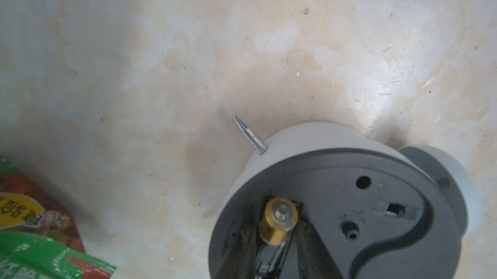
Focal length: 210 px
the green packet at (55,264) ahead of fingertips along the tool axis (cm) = 0.7
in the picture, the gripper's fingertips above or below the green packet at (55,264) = above
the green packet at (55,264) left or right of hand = left
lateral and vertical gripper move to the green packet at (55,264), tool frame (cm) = 12.5 left and 4.0 down
